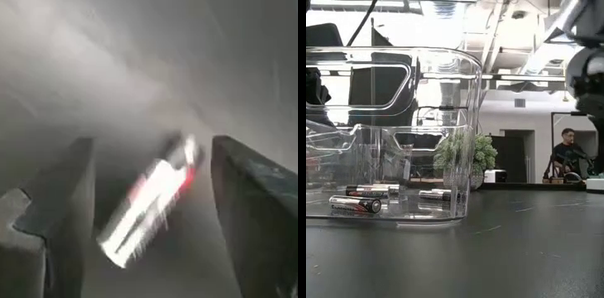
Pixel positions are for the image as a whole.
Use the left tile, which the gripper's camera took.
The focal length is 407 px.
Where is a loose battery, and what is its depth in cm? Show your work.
Location: (146, 198)
Edge pixels: (109, 258), (194, 139)
Size in the image = sqrt((194 - 109)^2 + (258 - 139)^2) = 146 px
Real size ≈ 5.6 cm
Depth = focal length * real size / size in the image = 407 * 5.6 / 146 = 15.6 cm
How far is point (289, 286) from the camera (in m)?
0.069
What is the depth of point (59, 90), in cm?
15.7
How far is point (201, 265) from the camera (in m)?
0.154
